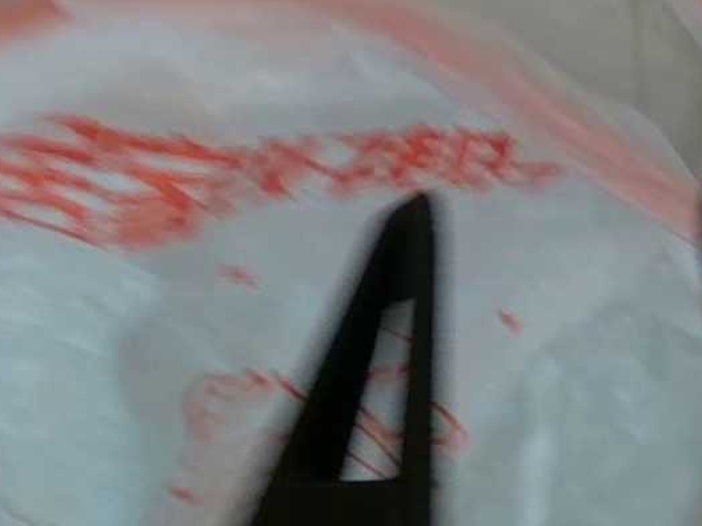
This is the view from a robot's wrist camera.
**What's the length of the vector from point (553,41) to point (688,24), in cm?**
around 5.0 centimeters

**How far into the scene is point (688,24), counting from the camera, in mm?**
around 302 millimeters

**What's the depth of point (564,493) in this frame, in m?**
around 0.347 meters

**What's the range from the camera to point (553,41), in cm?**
around 32.1 centimeters

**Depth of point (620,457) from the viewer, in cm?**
around 34.5 centimeters

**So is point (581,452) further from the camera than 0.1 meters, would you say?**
yep

